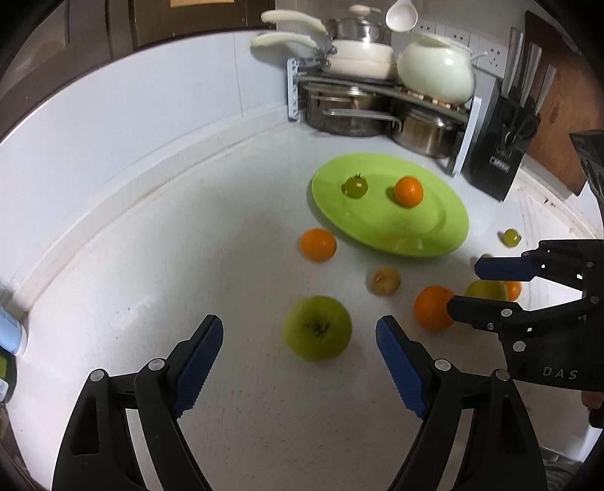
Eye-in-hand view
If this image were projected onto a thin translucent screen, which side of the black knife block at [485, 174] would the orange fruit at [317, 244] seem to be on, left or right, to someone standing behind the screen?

Right.

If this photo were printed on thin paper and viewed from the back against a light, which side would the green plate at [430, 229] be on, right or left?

Left.

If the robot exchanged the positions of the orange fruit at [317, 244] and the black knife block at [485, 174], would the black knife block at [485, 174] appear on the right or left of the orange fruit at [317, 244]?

Left.

